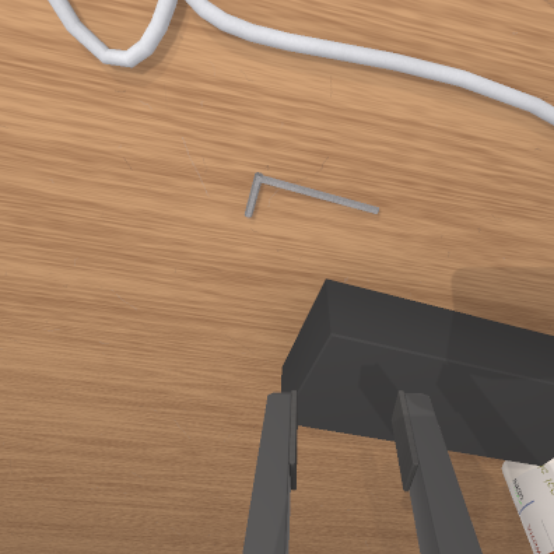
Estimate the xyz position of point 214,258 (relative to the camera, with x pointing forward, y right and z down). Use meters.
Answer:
(0.190, -0.028, -0.009)

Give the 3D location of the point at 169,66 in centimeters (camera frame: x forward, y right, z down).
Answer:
(13.8, -3.6, -7.0)

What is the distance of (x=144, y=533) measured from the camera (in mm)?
419

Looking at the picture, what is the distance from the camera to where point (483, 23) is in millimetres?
126

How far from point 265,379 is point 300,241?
105mm

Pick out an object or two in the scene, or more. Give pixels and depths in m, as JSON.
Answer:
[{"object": "hex key", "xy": [302, 190], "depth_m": 0.163}, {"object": "box", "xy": [455, 364], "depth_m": 0.178}]

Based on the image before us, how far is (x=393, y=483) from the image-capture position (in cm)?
33.8

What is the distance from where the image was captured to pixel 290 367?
8.68 inches

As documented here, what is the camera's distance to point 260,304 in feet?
0.68

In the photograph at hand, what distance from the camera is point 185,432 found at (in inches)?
11.47

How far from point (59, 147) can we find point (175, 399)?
0.546 feet

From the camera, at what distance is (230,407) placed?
0.885ft

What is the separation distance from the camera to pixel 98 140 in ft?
0.51
